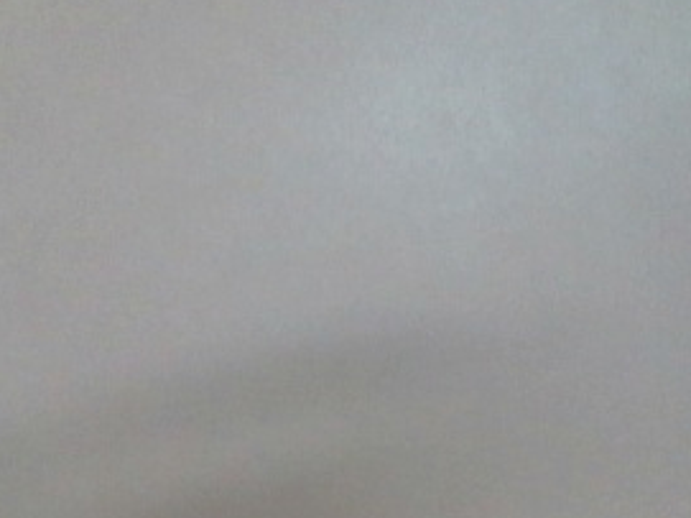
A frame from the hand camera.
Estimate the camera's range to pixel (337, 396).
Looks like 59.2 cm.
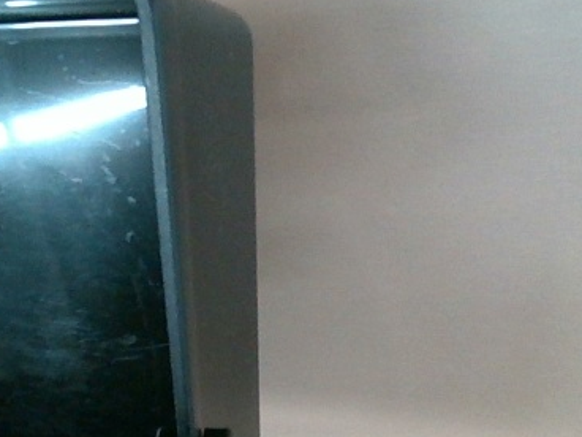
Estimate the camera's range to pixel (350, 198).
Looks like 32.1 cm.
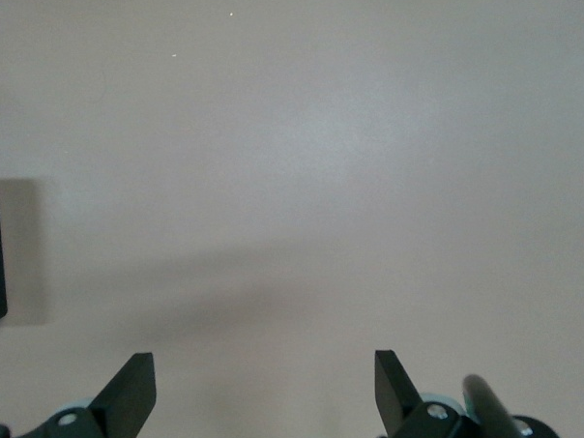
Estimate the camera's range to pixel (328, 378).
Looks like 65.8 cm.
